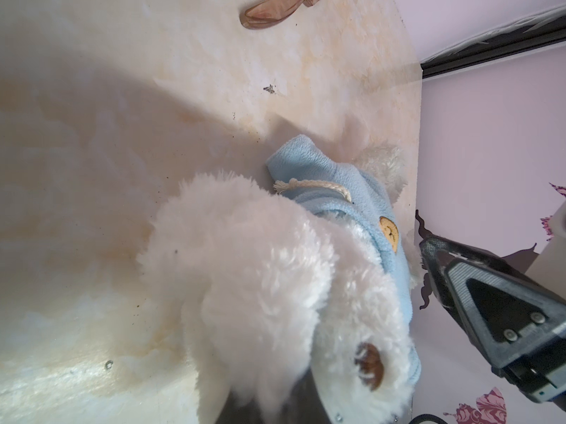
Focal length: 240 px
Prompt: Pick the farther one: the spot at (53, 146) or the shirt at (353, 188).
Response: It would be the shirt at (353, 188).

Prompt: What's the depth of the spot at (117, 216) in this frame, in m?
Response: 0.119m or so.

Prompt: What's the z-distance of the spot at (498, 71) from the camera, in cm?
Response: It's about 60.7cm away.

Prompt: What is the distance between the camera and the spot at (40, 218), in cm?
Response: It's about 9.7cm away.

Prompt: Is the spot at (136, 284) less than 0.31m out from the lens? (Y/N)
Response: Y.

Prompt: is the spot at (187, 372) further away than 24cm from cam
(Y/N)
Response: N.

